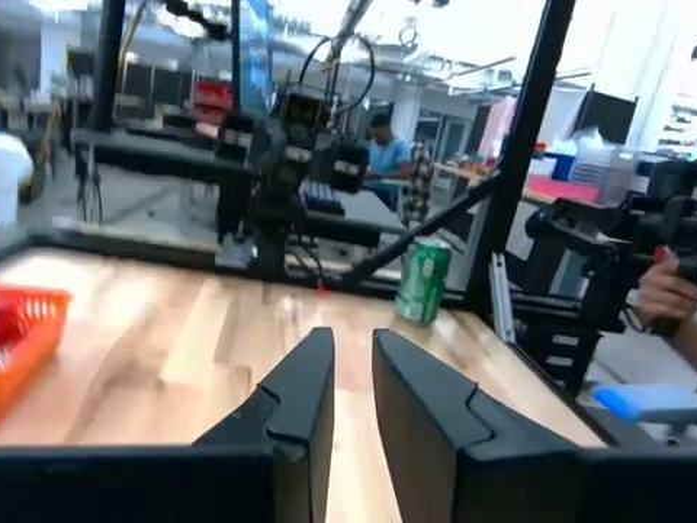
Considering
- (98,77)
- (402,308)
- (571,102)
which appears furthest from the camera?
(571,102)

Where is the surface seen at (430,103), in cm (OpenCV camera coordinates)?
(66.6, -129.6, 394.3)

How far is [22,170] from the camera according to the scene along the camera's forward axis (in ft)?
11.01

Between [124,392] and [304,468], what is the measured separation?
1.360 feet

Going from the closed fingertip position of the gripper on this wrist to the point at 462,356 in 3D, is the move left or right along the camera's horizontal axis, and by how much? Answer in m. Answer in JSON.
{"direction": "right", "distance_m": 0.149}

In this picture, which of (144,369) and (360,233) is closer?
(144,369)

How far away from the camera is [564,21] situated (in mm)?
716

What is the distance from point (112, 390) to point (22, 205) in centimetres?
436.7

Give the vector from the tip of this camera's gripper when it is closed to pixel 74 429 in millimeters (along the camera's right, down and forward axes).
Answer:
(-213, 110, 235)

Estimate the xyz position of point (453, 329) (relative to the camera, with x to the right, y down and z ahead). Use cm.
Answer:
(15.8, 10.3, 72.8)

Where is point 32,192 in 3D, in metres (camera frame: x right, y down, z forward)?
(-2.887, -0.632, 4.067)

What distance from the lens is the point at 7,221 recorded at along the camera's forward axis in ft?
11.29

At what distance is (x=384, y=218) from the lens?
123.8cm

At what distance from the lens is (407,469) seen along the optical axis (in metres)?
0.08

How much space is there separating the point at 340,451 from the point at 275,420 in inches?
14.09

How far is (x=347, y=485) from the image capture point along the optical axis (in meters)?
0.36

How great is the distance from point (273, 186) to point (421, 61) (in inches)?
138.76

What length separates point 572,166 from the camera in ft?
8.35

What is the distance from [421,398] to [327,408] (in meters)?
0.01

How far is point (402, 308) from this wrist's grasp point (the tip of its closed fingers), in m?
0.61

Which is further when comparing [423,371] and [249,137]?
[249,137]

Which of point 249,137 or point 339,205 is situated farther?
point 339,205

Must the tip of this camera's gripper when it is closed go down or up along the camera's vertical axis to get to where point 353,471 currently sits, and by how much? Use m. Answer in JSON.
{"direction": "down", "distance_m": 0.147}

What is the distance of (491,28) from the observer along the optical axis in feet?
12.45

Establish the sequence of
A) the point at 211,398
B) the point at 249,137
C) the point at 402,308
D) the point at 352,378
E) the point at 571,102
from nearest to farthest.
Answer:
the point at 211,398 → the point at 352,378 → the point at 249,137 → the point at 402,308 → the point at 571,102

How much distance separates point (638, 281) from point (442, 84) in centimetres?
338.8

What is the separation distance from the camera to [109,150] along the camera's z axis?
3.443ft
